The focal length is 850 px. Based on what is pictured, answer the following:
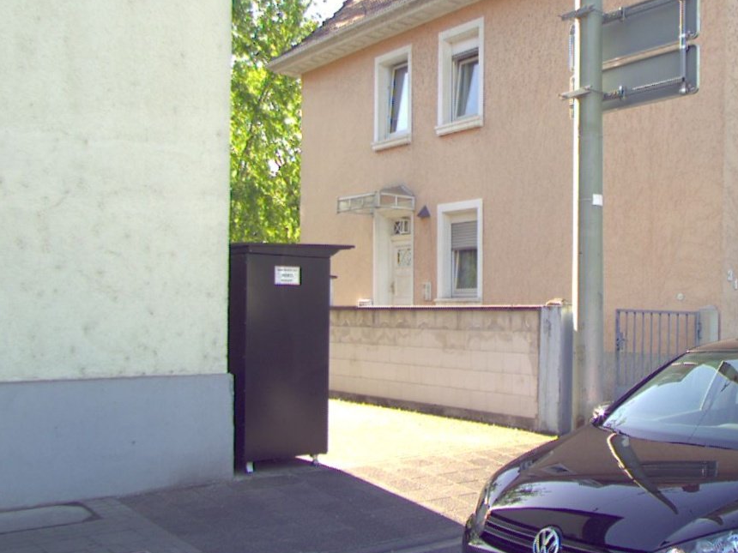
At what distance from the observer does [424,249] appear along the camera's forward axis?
17.3 m

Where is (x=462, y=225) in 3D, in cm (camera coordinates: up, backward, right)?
(96, -1670, 184)

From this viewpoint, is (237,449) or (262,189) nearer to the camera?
(237,449)

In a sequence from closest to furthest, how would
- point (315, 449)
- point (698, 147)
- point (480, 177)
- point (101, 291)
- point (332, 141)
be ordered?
1. point (101, 291)
2. point (315, 449)
3. point (698, 147)
4. point (480, 177)
5. point (332, 141)

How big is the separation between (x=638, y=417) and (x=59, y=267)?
4364 mm

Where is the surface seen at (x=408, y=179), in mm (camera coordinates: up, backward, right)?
(1927, -17841, 843)

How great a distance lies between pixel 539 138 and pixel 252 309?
8.65m

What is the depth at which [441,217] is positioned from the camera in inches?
664

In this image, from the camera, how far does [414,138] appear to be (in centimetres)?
1767

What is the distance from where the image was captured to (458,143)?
1651cm

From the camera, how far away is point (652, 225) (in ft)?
42.0

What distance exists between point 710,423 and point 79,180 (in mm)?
4847

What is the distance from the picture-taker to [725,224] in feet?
38.7

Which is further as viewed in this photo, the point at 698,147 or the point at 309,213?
the point at 309,213

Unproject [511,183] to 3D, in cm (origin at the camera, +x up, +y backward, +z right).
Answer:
(163, -1530, 259)

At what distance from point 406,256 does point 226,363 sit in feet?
37.3

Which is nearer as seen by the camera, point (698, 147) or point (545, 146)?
point (698, 147)

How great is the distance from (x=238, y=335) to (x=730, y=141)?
7898 millimetres

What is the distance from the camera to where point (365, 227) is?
19.1 meters

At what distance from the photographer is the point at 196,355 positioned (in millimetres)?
7167

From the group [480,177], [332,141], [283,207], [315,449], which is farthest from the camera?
[283,207]

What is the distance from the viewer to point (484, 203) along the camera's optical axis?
52.0ft

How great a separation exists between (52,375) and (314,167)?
1474cm
